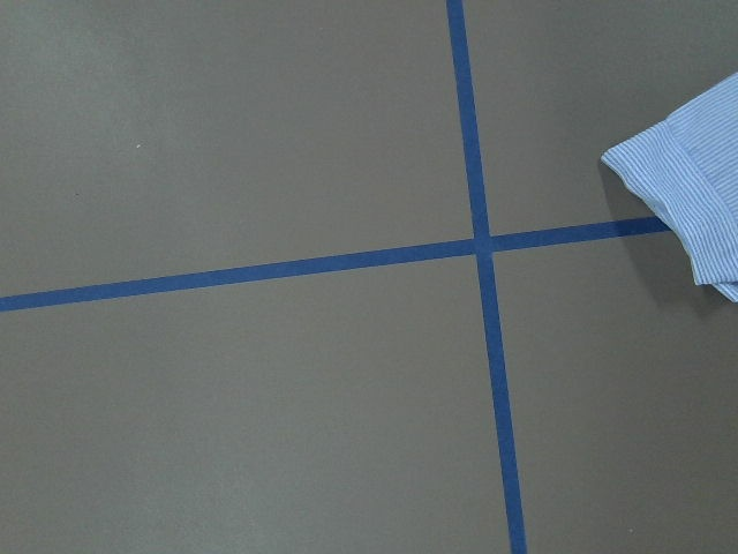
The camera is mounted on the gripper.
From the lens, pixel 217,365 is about 355 millimeters away.
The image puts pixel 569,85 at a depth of 328 millimeters.
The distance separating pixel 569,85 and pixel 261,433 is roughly 294 millimeters.
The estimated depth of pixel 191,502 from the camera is 360 millimeters.
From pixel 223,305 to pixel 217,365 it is 40 millimeters.
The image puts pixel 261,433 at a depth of 353 millimeters.
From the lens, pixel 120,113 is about 358 millimeters away.
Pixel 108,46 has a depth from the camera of 358 millimeters.
